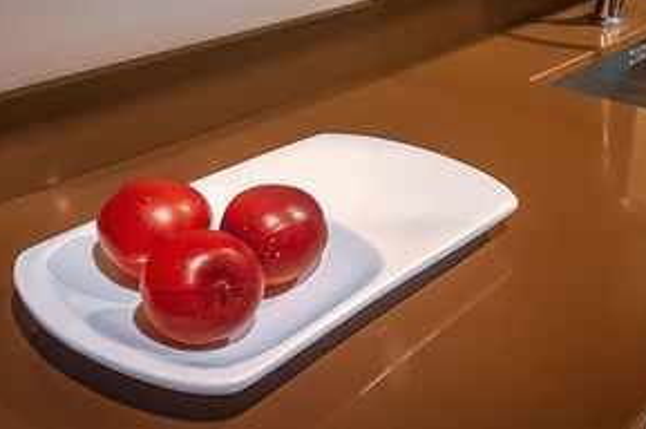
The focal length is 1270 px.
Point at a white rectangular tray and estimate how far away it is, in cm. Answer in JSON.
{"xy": [349, 273], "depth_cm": 85.1}
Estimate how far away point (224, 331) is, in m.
0.763
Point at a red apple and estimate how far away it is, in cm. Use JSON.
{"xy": [202, 287], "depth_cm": 75.0}
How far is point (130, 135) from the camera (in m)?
1.028
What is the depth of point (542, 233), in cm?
93.4
